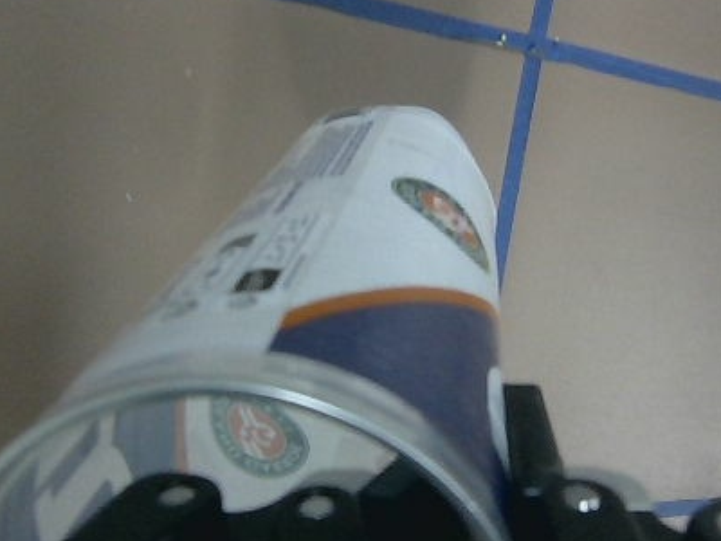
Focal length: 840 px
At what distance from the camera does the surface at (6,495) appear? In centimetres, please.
Roughly 15.3 centimetres from the viewpoint.
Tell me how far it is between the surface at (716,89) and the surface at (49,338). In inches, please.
13.2 inches
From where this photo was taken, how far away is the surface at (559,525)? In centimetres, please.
It's 10.8 centimetres away.
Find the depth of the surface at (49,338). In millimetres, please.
320 millimetres, roughly.
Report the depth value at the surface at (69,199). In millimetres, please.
I'd say 311 millimetres.
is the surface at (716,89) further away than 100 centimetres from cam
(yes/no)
no
